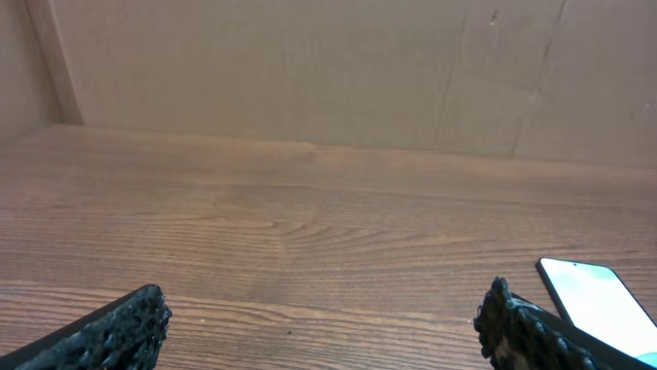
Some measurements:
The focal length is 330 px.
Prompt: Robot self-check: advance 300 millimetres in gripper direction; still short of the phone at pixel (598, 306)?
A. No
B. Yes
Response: A

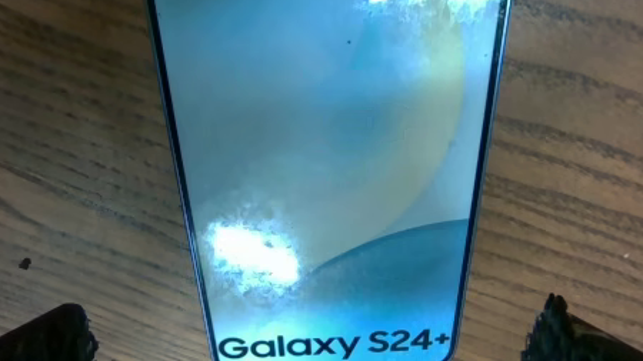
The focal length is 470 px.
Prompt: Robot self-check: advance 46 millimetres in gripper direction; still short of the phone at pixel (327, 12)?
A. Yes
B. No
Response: B

